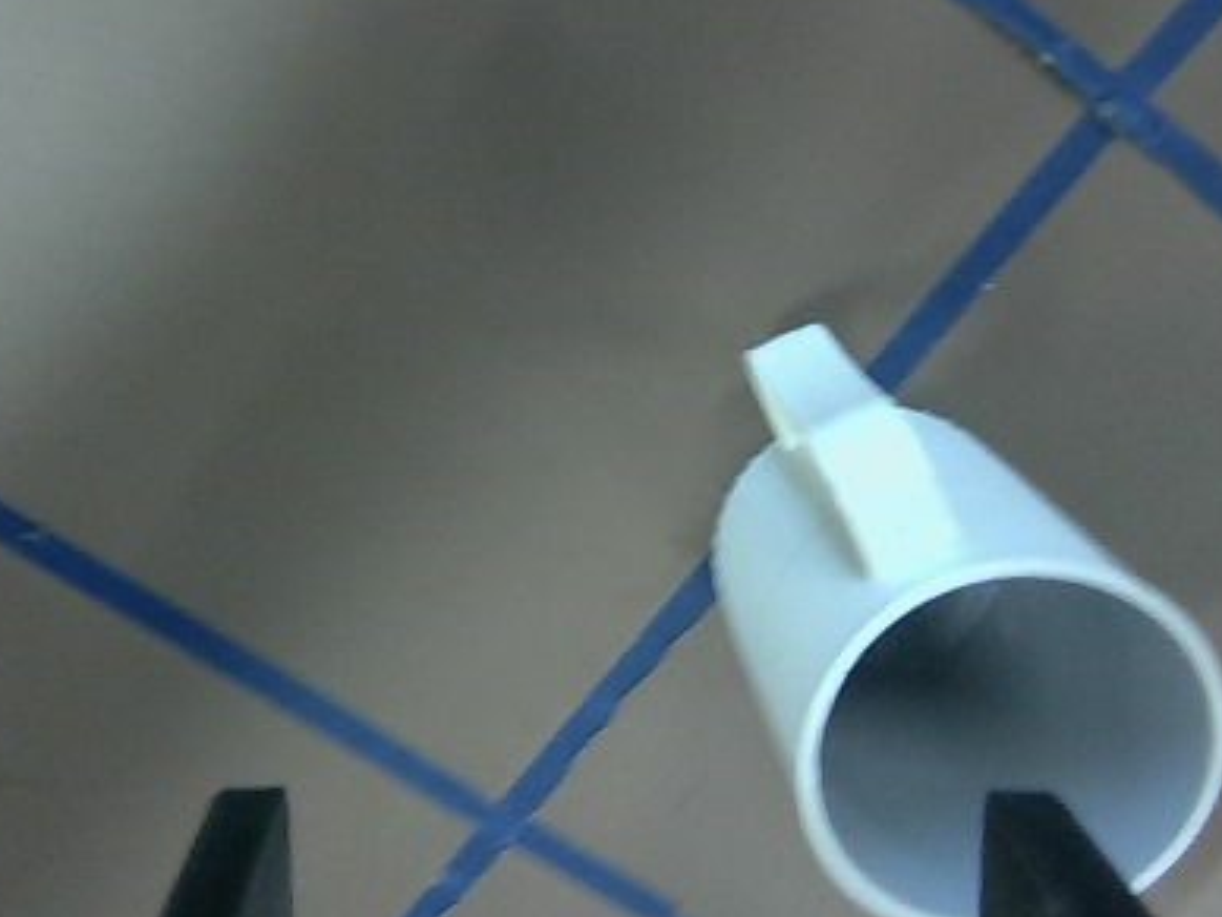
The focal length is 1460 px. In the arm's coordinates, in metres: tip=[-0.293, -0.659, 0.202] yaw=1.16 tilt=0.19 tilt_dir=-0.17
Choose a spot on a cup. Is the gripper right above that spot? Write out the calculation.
Cup: pixel (943, 647)
Going straight down, the gripper lands at: (530, 342)
Offset right in the image: about 0.099 m
Offset up in the image: about -0.075 m
Image right, in the arm's axes = (cos(yaw), sin(yaw)) = (cos(1.16), sin(1.16)) = (0.399, 0.917)
Image up, in the arm's axes = (-sin(yaw), cos(yaw)) = (-0.917, 0.399)
Move = offset right * image right + offset up * image up = 0.099 * (0.399, 0.917) + (-0.075) * (-0.917, 0.399) = (0.108, 0.061) m
New position = tip + move = (-0.293, -0.659) + (0.108, 0.061) = (-0.185, -0.598) m
Length of the move = sqrt(0.108^2 + 0.061^2) = 0.124 m
Lined up (within 0.02 m)? 0.124 >= 0.02, so no
